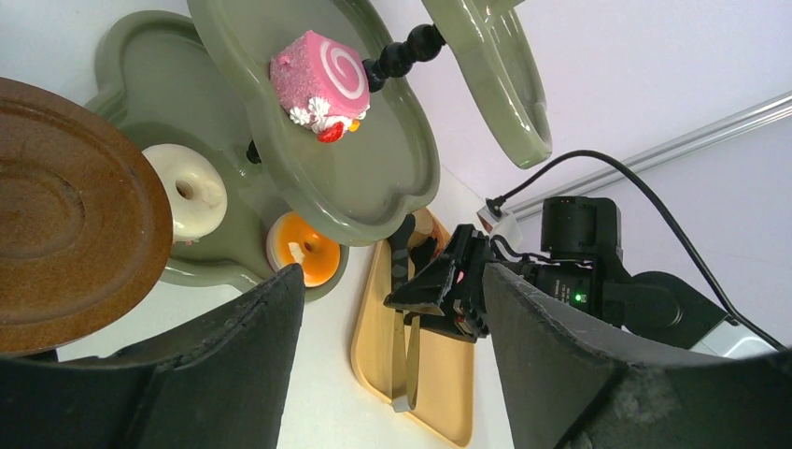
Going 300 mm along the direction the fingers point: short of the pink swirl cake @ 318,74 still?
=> No.
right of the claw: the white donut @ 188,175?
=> No.
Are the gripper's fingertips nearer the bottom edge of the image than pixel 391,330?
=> No.
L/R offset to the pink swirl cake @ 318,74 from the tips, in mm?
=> 43 to the left
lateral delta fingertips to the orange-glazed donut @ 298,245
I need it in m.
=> 0.084 to the left
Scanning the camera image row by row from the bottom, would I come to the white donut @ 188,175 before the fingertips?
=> No.
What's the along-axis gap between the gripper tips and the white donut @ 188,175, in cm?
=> 12.8
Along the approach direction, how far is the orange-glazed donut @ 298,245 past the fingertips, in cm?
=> 12.6
